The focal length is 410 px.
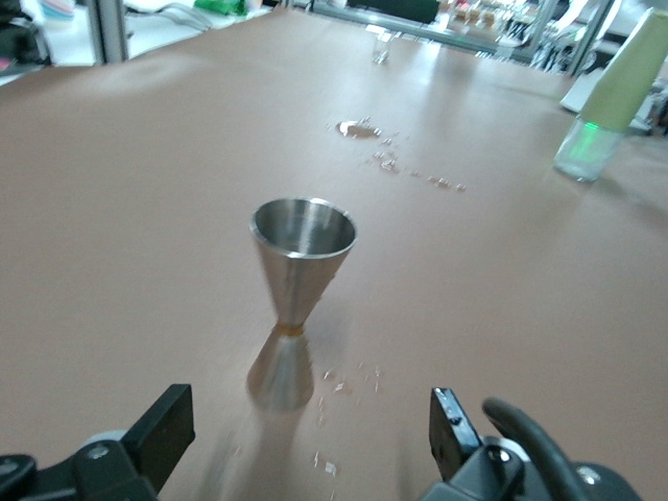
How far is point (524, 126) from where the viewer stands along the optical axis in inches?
33.50

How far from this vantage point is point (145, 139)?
47.9cm

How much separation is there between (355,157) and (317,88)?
0.308 metres

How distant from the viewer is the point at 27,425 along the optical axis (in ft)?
0.665

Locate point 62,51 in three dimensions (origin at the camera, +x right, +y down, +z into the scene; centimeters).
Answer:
(-46.7, -34.5, 68.1)

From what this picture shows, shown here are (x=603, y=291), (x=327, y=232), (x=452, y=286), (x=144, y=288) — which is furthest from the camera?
(x=603, y=291)

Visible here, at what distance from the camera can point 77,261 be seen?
0.299 metres

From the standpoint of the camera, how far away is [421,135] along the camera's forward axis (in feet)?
2.236

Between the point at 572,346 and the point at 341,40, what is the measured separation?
1.228 m

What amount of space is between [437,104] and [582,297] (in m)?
0.598

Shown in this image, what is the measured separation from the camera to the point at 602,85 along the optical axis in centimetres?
59.0

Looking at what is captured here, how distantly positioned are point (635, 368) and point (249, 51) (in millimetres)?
931

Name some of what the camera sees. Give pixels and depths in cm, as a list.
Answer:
- silvery hourglass jigger [293, 293]: 18.1 cm
- tall pale yellow-green bottle [615, 95]: 57.8 cm

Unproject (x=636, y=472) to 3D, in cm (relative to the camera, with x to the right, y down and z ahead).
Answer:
(18.3, 13.3, 24.6)

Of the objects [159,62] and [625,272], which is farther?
[159,62]

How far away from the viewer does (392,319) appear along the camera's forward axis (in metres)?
0.313

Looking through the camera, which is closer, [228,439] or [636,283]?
[228,439]

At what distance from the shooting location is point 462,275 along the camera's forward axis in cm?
37.8
